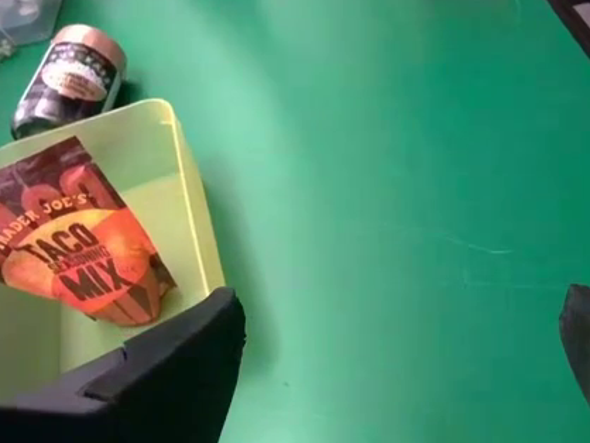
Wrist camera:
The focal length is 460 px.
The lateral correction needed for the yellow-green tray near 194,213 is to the left.
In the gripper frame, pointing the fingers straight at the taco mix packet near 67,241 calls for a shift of 16 cm left and 3 cm down.
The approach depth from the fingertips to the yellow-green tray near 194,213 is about 16 cm.
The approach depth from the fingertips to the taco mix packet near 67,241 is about 13 cm.
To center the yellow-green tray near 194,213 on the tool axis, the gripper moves 11 cm left and 3 cm down.
